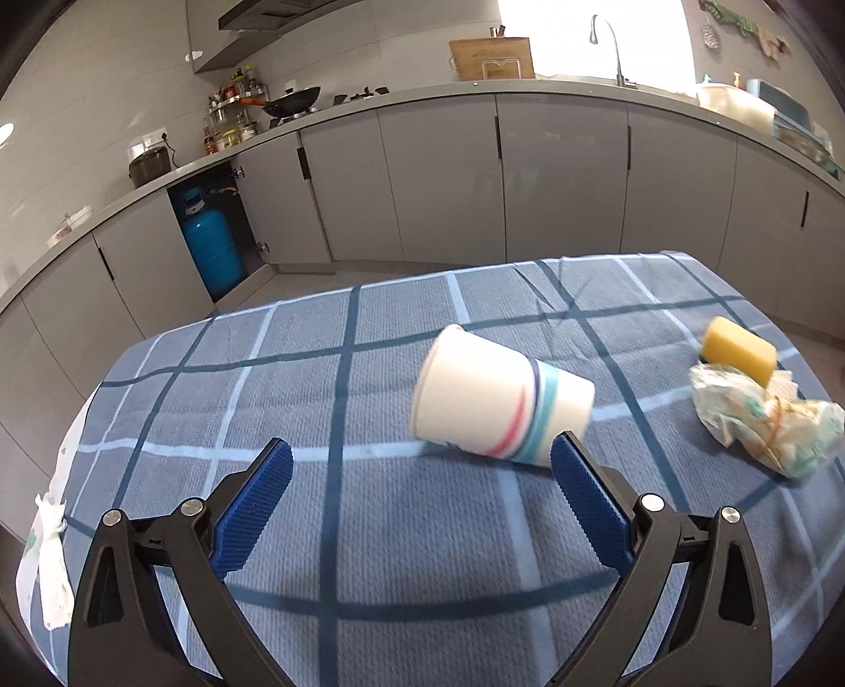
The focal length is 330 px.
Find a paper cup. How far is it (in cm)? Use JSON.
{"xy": [485, 399], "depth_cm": 15.6}
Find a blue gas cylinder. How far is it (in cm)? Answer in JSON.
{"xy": [206, 232], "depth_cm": 131.5}
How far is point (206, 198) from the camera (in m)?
1.325
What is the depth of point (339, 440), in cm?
21.2
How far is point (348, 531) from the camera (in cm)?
16.1
